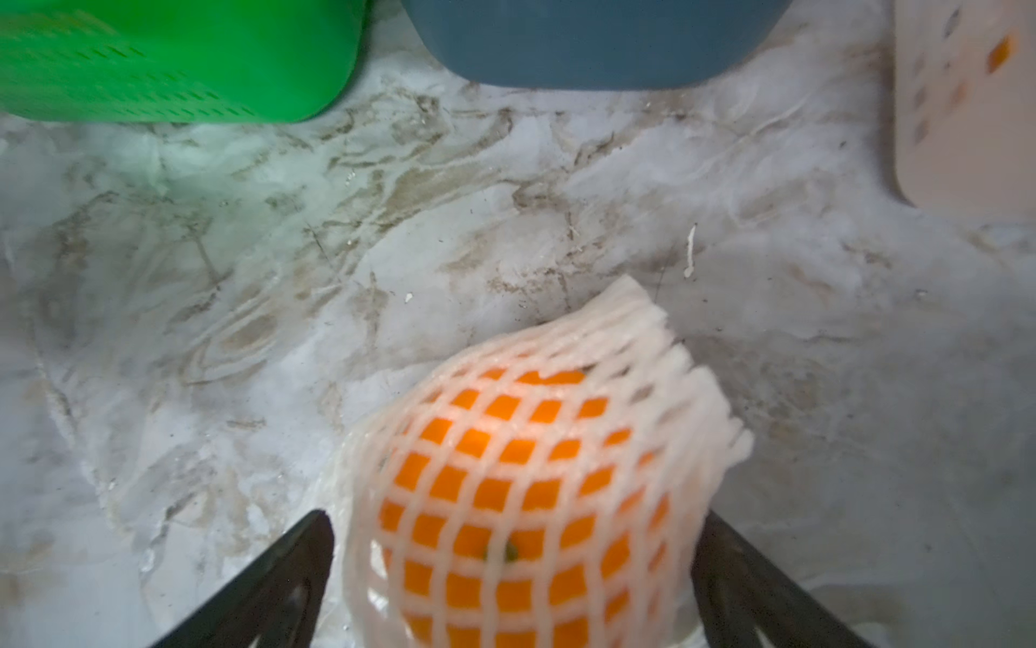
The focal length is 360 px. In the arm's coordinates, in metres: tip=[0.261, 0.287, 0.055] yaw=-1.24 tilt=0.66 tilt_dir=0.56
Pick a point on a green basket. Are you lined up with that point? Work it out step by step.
Green basket: at (95, 59)
Where the gripper would land if lowered vertically: (531, 490)
Offset right in the picture ≈ -0.136 m
Offset up in the picture ≈ 0.131 m
Picture right, in the arm's axes = (cos(yaw), sin(yaw)) = (cos(-1.24), sin(-1.24)) = (0.325, -0.946)
Picture up, in the arm's axes = (-sin(yaw), cos(yaw)) = (0.946, 0.325)
Move = offset right · picture right + offset up · picture up = -0.136 · (0.325, -0.946) + 0.131 · (0.946, 0.325) = (0.080, 0.171) m
Target = tip + move = (0.261, 0.287) + (0.080, 0.171) = (0.341, 0.458) m
Length of the move = √(0.080² + 0.171²) = 0.189 m
Lined up (within 0.02 m)? 0.189 ≥ 0.02, so no
